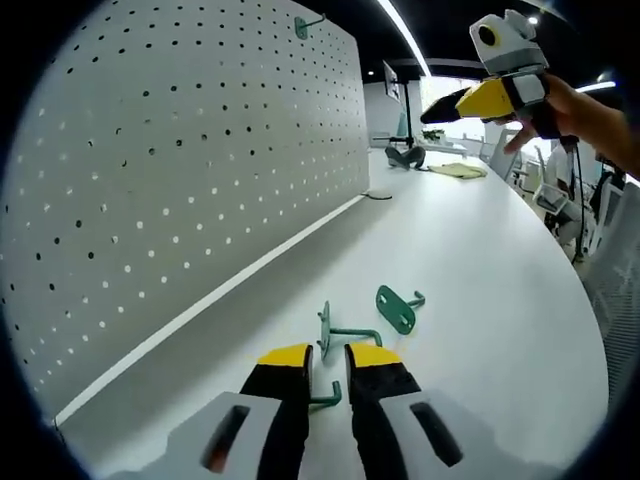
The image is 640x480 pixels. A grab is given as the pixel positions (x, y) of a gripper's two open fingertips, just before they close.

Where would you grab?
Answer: [[362, 294], [423, 342]]

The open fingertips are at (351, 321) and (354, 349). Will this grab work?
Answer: Yes

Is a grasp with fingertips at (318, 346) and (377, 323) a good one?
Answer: No

